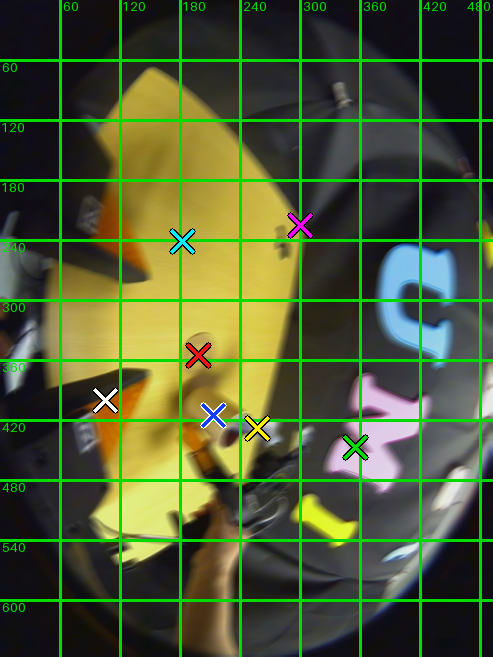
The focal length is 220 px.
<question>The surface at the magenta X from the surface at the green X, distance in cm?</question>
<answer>77.0</answer>
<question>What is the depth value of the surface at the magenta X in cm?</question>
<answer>68.8</answer>
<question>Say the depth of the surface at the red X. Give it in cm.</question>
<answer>41.0</answer>
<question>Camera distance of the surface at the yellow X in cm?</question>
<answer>32.9</answer>
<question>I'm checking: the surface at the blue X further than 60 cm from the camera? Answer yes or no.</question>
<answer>No</answer>
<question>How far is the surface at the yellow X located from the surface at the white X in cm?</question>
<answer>29.0</answer>
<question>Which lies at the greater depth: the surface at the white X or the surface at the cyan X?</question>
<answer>surface at the cyan X</answer>
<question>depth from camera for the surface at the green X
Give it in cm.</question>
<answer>54.5</answer>
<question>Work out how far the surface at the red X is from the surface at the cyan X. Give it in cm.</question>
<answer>21.3</answer>
